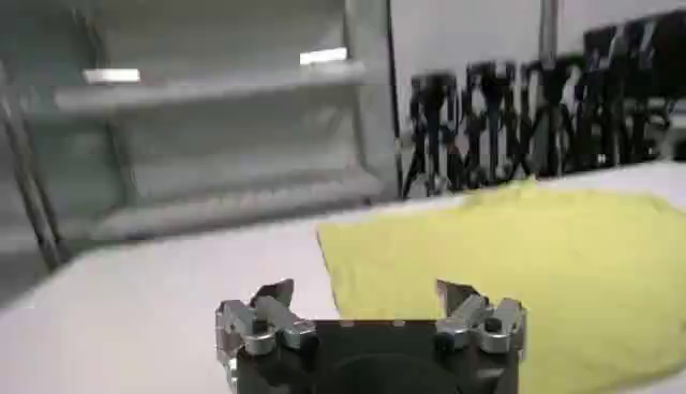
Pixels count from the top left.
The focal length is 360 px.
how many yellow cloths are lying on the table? there is one yellow cloth.
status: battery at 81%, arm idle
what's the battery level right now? the battery is at 81%.
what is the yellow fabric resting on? the white table
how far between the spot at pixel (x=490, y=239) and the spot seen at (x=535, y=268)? That's roughly 0.076 m.
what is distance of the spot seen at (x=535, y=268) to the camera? Maybe 0.356 m.
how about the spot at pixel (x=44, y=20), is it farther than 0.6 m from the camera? yes
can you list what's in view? gripper, yellow cloth, white table, shelves, black tripod-like stands
